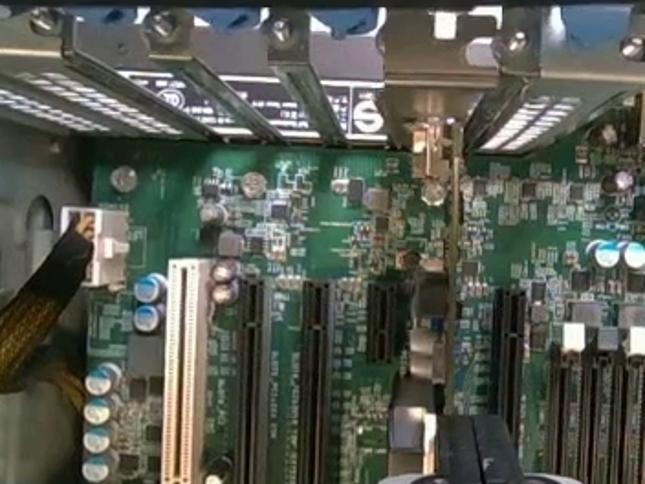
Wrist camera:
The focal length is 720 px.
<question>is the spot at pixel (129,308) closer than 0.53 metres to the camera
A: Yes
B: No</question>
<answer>A</answer>
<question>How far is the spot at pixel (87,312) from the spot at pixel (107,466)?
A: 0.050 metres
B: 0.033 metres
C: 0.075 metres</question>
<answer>A</answer>
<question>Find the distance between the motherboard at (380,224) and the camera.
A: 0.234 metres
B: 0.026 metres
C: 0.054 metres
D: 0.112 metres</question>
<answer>A</answer>
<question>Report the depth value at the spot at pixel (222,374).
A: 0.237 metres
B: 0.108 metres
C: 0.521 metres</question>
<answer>A</answer>
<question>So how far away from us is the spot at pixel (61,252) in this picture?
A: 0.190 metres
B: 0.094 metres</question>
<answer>A</answer>
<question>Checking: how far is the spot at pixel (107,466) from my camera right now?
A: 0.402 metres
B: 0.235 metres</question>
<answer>B</answer>
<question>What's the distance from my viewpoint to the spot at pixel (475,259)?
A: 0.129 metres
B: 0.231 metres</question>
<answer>B</answer>
